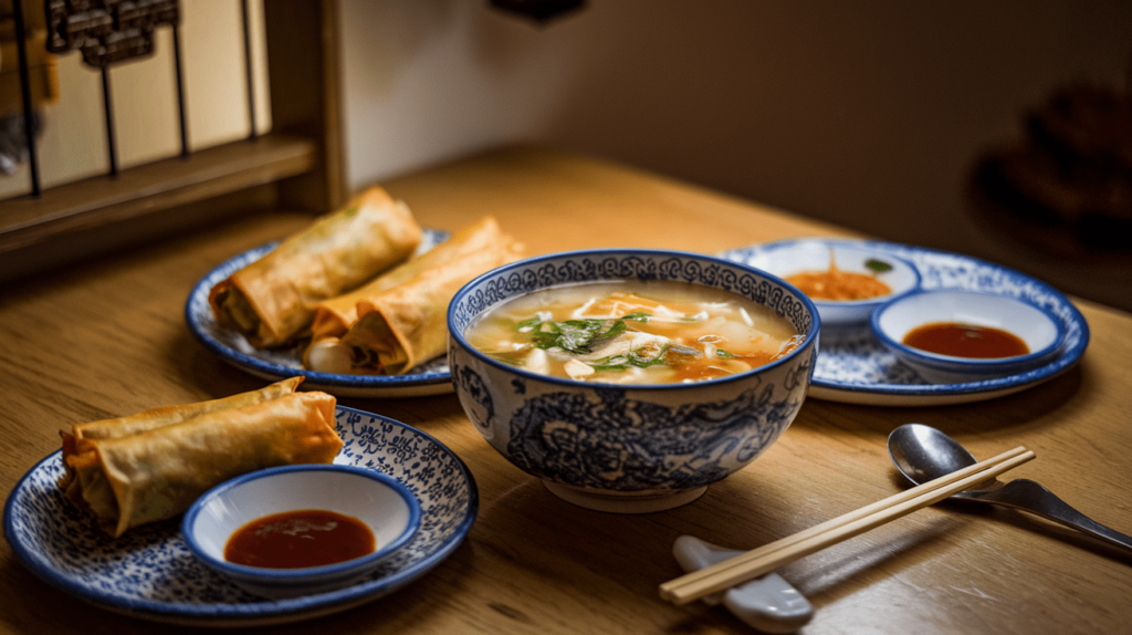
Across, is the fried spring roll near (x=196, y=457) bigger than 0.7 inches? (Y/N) Y
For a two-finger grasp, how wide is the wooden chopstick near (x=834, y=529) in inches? 0.3 inches
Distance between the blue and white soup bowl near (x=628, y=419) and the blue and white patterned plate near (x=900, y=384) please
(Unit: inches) 9.1 inches
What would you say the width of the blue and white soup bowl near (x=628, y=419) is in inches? 5.1 inches
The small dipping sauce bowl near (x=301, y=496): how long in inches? 3.5 inches
